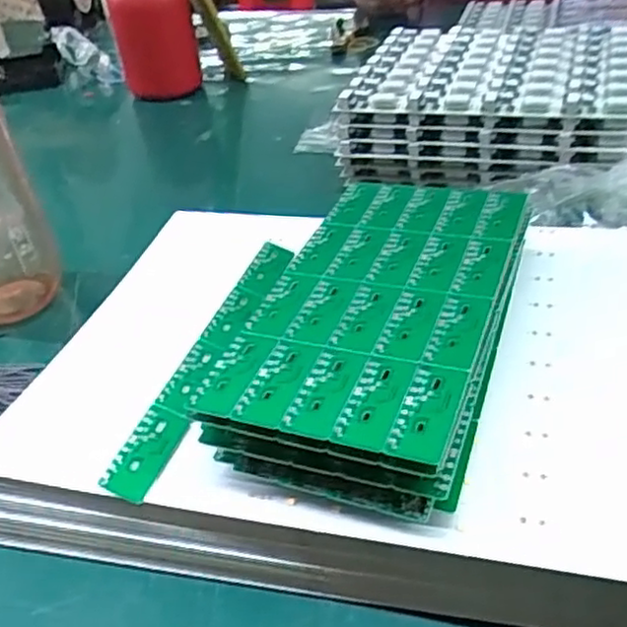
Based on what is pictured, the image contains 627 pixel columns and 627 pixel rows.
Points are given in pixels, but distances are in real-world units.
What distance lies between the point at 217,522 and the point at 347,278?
4.81 inches

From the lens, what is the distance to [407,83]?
0.531 metres

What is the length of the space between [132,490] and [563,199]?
0.332 m

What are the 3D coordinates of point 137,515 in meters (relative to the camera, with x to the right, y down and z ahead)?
(-0.073, 0.083, 0.291)

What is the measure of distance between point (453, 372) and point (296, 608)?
114mm

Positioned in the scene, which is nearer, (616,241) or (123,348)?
(616,241)

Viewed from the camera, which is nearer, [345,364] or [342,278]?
[345,364]

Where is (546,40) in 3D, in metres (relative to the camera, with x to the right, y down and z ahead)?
(0.188, -0.220, 0.560)

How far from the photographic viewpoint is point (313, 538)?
26.9 centimetres

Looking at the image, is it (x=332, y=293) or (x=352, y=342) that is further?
(x=332, y=293)

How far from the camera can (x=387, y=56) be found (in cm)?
59.0

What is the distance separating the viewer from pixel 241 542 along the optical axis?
11.09 inches

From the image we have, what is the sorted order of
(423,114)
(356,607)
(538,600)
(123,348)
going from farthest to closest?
(423,114) → (123,348) → (356,607) → (538,600)

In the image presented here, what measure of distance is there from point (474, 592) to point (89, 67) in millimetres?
837

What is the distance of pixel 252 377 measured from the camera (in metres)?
0.279

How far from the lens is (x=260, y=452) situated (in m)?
0.270

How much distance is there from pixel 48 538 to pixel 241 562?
9.0 centimetres

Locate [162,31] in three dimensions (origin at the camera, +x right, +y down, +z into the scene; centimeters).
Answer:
(-17.0, -31.8, 78.4)

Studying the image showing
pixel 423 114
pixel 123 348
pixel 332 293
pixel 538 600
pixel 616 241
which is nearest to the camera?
pixel 538 600

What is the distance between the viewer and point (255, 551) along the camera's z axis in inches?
11.08

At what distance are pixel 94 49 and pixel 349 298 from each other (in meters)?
0.745

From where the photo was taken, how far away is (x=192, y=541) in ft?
0.944

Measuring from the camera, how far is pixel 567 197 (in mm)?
463
